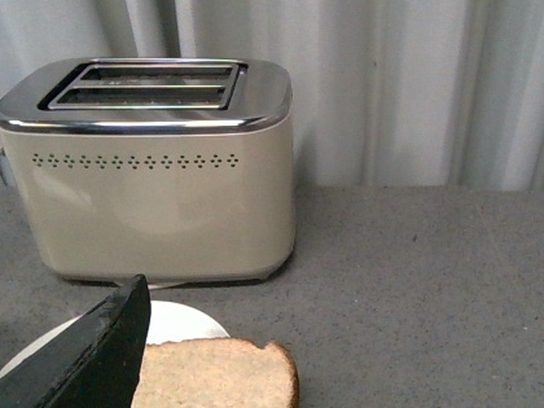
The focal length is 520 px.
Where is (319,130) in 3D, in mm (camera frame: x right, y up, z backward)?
(59, 92, -636)

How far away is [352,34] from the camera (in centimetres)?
59.3

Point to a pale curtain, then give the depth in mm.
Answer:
(477, 12), 554 mm

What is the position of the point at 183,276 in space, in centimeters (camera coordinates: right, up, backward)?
(-8.3, -6.8, -50.1)

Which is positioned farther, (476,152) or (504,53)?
(476,152)

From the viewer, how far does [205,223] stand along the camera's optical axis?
0.462 meters

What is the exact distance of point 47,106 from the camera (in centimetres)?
44.6

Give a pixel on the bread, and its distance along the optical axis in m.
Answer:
(205, 407), 0.332 m

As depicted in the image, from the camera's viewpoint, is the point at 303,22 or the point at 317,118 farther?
the point at 317,118

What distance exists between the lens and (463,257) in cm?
53.6

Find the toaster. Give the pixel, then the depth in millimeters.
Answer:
(147, 174), 432 millimeters

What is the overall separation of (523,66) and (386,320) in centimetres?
34.3

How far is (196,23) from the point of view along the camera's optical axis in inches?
22.62

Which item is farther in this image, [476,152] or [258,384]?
[476,152]

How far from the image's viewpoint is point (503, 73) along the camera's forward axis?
0.606 meters

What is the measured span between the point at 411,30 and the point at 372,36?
0.055 metres

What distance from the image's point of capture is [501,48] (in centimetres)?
59.4

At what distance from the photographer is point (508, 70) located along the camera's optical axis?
59.9cm

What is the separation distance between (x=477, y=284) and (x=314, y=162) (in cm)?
25.7

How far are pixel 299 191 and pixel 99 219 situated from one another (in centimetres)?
27.2
